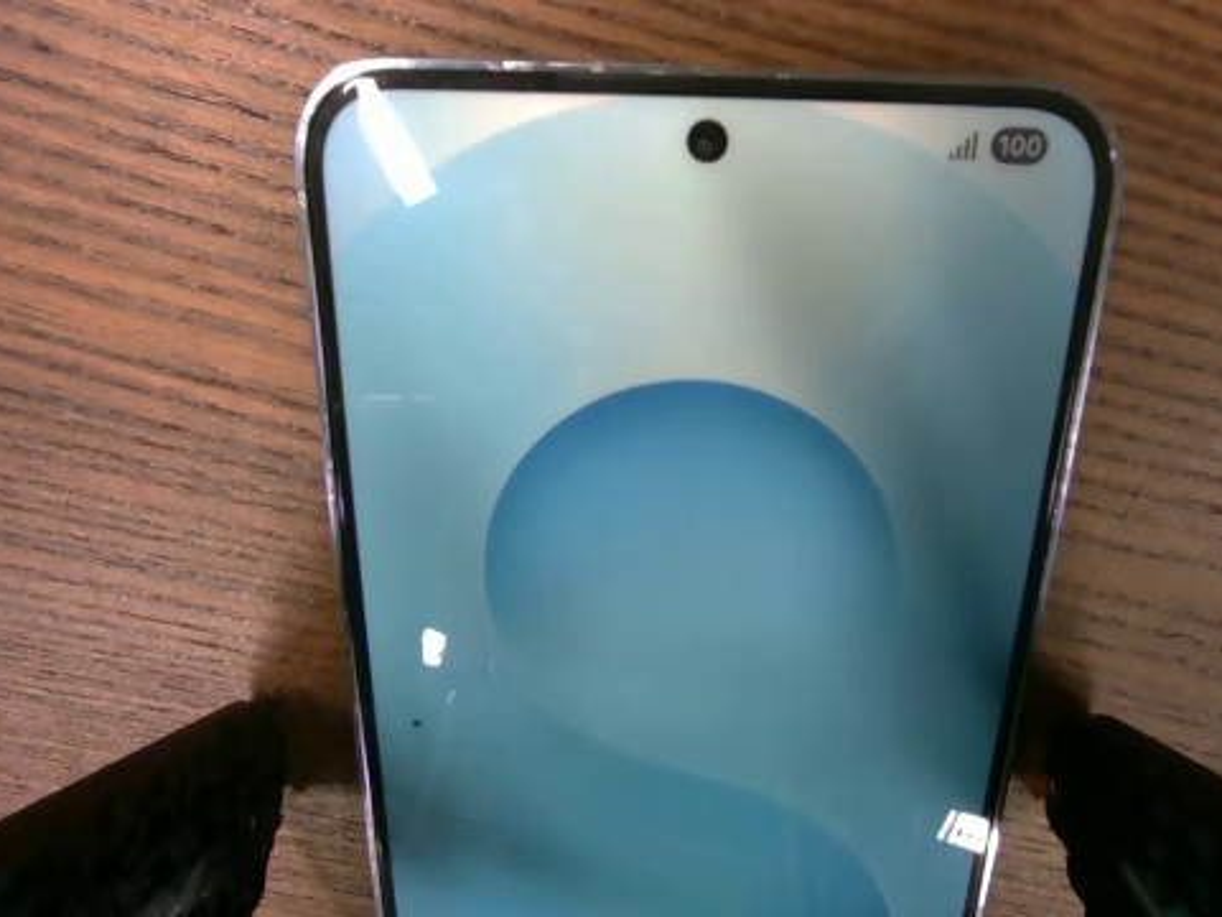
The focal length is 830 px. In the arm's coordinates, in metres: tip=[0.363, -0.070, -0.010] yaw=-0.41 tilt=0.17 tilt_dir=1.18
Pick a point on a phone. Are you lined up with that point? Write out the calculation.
Phone: at (706, 294)
Where the gripper would land: (673, 753)
Offset right in the picture ≈ 0.002 m
Offset up in the picture ≈ 0.052 m
Picture right, in the arm's axes = (cos(yaw), sin(yaw)) = (cos(-0.41), sin(-0.41)) = (0.917, -0.399)
Picture up, in the arm's axes = (-sin(yaw), cos(yaw)) = (0.399, 0.917)
Move = offset right × picture right + offset up × picture up = 0.002 × (0.917, -0.399) + 0.052 × (0.399, 0.917) = (0.023, 0.047) m
Target = tip + move = (0.363, -0.070) + (0.023, 0.047) = (0.386, -0.023) m
Length of the move = √(0.023² + 0.047²) = 0.052 m
Lined up (within 0.02 m)? 0.052 ≥ 0.02, so no
